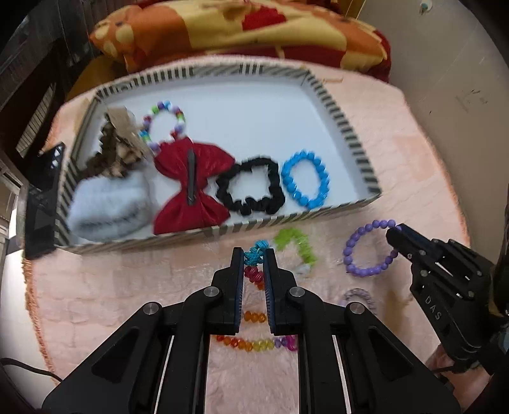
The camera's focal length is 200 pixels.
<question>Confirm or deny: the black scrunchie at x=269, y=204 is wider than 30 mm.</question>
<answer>Yes</answer>
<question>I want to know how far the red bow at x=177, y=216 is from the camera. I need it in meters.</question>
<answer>It's about 0.15 m away.</answer>
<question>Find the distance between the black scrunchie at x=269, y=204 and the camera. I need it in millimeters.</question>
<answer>That's 175 mm.</answer>
